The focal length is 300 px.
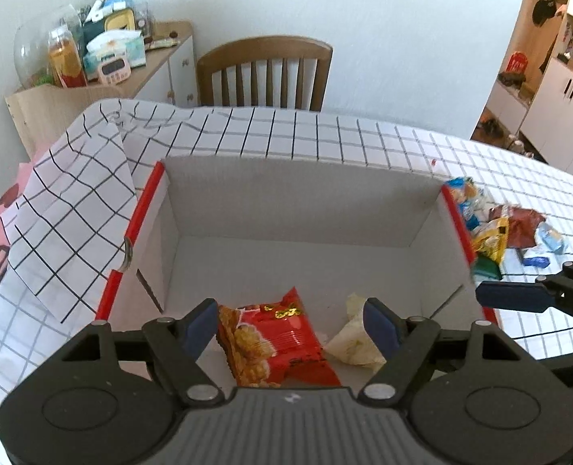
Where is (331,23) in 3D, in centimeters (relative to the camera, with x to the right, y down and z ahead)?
(15.8, -74.6, 88.1)

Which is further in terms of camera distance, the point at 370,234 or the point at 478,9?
the point at 478,9

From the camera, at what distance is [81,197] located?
325 mm

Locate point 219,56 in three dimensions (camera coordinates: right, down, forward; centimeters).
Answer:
(-18.6, -48.5, 71.7)

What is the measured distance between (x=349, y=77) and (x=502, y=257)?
97.8 cm

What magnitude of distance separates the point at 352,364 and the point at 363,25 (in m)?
1.095

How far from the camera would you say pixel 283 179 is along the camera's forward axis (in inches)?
10.99

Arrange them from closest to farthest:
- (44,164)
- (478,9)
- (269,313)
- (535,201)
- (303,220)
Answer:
(269,313), (303,220), (44,164), (535,201), (478,9)

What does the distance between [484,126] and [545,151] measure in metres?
0.651

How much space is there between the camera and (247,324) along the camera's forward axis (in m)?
0.219

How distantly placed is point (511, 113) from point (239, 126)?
281.9 centimetres

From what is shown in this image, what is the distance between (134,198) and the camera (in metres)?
0.363

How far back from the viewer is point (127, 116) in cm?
44.4

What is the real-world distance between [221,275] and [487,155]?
56.9 cm

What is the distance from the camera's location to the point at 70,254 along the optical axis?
28.8 cm

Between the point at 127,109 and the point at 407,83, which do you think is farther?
the point at 407,83

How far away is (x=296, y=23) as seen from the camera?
2.901ft

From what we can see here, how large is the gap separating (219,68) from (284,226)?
642 mm

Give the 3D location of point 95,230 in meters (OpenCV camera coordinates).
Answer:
(-0.233, -0.002, 0.316)

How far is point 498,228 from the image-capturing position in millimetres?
312

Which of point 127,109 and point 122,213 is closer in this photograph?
point 122,213

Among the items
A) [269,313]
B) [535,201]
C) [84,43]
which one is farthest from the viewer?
[84,43]

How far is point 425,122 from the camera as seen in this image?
3.929 feet
